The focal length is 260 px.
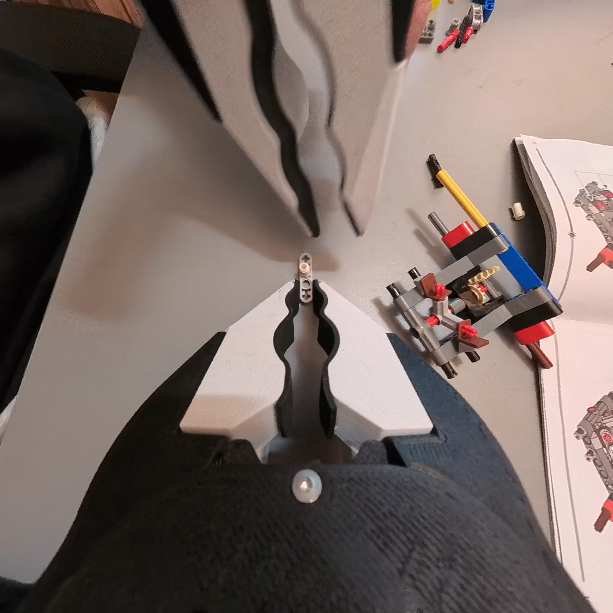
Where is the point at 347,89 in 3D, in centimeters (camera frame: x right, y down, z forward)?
(1.4, -7.1, 8.4)

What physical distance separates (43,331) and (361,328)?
181mm

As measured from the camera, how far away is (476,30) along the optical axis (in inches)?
8.34

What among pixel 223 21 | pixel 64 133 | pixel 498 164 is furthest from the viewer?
pixel 64 133

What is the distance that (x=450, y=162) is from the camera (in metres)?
0.18

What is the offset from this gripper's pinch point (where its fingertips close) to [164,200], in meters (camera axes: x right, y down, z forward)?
(-0.096, -0.057, 0.020)

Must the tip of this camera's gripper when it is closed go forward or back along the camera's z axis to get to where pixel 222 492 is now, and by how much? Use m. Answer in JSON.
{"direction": "back", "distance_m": 0.104}

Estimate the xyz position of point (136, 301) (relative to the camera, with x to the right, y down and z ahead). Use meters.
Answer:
(-0.102, -0.003, 0.154)

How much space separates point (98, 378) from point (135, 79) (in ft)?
0.75

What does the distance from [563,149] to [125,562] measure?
0.28 m

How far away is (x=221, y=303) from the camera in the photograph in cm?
15.4

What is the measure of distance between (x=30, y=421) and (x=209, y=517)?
0.522 feet

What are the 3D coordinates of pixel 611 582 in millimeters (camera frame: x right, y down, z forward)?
(137, 124, 115)

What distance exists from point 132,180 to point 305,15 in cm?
15.7

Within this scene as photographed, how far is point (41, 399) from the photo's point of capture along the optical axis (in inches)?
5.47

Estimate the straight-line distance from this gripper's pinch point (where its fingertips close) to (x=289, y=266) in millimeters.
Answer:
16

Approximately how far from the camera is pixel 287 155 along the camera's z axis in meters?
0.11

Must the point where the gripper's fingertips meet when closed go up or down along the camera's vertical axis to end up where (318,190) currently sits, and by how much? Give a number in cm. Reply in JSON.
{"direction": "up", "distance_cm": 6.4}

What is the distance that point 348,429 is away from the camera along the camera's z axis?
7.1 centimetres

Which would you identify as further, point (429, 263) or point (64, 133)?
point (64, 133)

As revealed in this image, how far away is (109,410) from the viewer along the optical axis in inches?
5.41

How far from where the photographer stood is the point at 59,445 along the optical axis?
133 mm

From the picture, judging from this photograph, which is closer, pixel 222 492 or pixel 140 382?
pixel 222 492

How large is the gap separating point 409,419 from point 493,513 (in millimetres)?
22

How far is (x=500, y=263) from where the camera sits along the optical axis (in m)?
0.16

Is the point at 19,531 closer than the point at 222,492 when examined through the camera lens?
No

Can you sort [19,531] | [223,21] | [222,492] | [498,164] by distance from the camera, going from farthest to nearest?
[498,164]
[19,531]
[223,21]
[222,492]
